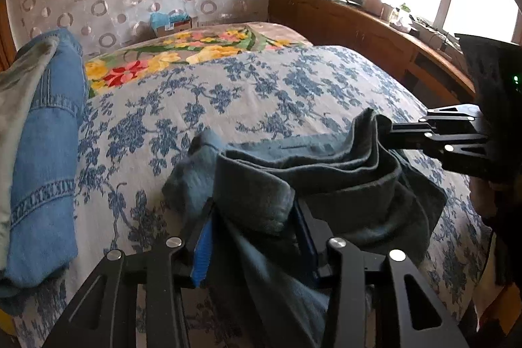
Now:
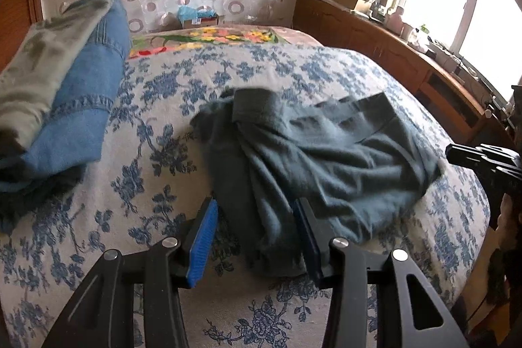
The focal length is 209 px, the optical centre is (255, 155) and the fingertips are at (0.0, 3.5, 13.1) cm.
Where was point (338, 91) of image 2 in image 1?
[330, 106]
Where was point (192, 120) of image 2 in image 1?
[166, 182]
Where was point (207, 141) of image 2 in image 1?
[184, 210]
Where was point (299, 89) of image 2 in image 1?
[286, 113]
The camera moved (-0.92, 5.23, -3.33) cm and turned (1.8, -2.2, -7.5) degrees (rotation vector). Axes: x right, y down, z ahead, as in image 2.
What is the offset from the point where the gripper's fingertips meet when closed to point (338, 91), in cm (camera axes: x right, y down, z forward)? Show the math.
In image 1: (330, 106)
Lens distortion: too large to triangulate
Depth by eye: about 27.0 cm
Right of the camera: about 11.8 cm
Down from the camera: about -9.1 cm
Offset = (right, down, depth) - fingertips = (11.8, -9.1, 27.0) - (0.0, 3.5, 13.1) = (11.8, -12.6, 13.9) cm
Between the fingers? no
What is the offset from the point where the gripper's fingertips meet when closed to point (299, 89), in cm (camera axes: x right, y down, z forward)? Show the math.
In image 1: (286, 113)
Lens distortion: too large to triangulate
Depth by eye: about 25.4 cm
Right of the camera: about 5.7 cm
Down from the camera: about -8.4 cm
Offset = (right, down, depth) - fingertips = (5.7, -8.4, 25.4) - (0.0, 3.5, 13.1) = (5.7, -11.9, 12.3) cm
Between the fingers? no
